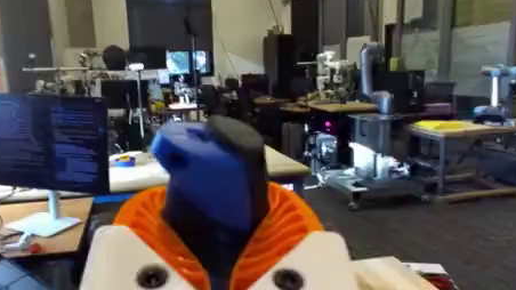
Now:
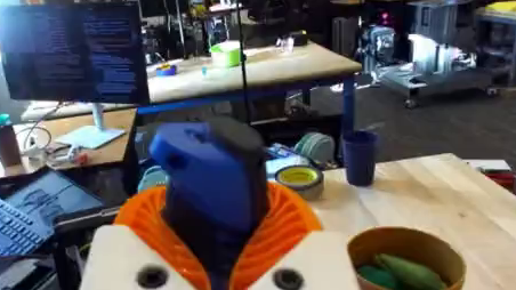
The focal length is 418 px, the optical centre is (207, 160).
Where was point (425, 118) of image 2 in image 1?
[367, 220]
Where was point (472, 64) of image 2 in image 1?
[405, 172]
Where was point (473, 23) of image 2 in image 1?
[404, 137]
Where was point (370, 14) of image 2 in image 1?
[315, 122]
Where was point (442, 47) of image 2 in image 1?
[379, 156]
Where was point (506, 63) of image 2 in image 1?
[434, 174]
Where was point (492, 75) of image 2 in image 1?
[424, 184]
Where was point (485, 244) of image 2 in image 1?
out of view
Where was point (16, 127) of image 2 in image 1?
out of view
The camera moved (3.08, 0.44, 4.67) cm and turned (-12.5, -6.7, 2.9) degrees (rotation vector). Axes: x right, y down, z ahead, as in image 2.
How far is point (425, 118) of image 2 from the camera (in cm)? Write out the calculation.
Same point in image 1: (367, 220)
Lens distortion: small
Without the rotation = (367, 220) rotated by (12.5, 6.7, -2.9) degrees = (426, 119)
Parallax in x = 426 - 425 = 1 px, too small to triangulate
Estimated depth ≈ 342.7 cm
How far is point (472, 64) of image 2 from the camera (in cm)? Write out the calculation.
Same point in image 1: (405, 172)
Lens distortion: small
Without the rotation = (405, 172) rotated by (12.5, 6.7, -2.9) degrees = (472, 65)
Parallax in y = 65 - 64 = 1 px, too small to triangulate
Estimated depth ≈ 394.7 cm
